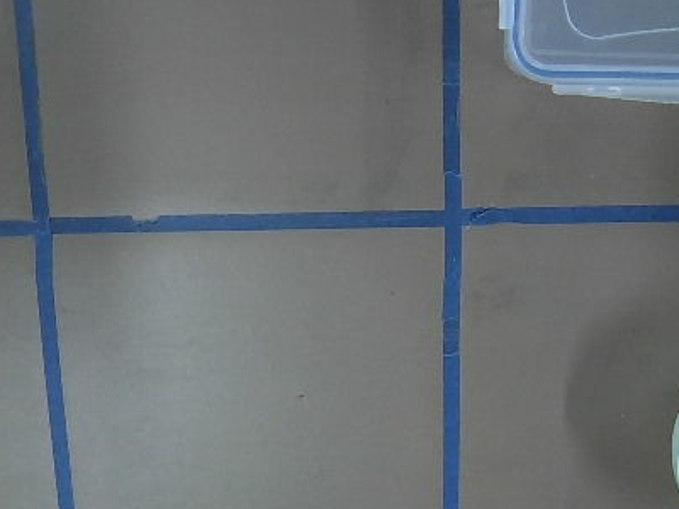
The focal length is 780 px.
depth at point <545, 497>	49 centimeters
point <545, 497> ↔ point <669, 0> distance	30 centimeters
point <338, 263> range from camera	47 centimeters
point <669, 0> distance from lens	41 centimeters
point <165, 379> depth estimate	49 centimeters
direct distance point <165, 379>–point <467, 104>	25 centimeters
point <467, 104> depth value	46 centimeters
